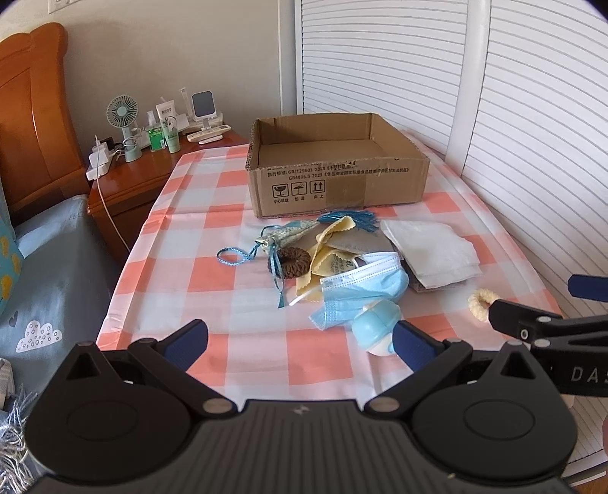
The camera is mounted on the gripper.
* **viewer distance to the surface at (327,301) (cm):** 26.2
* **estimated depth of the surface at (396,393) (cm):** 6.4
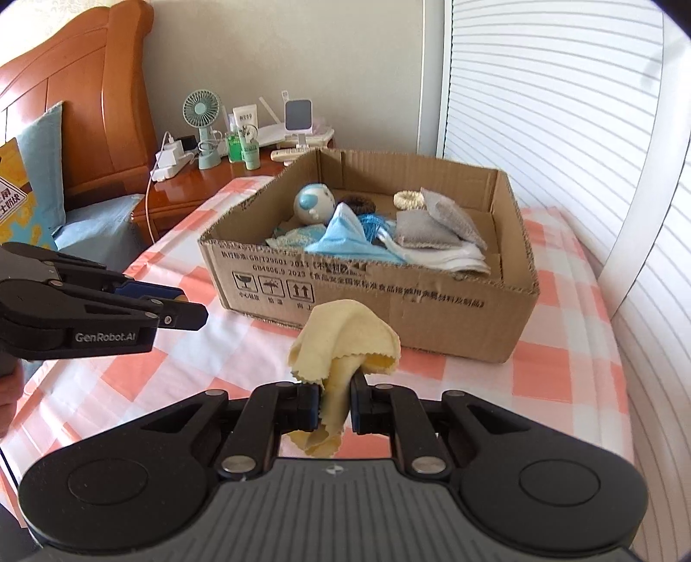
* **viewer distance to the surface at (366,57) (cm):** 74.9
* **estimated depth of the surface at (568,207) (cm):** 39.6
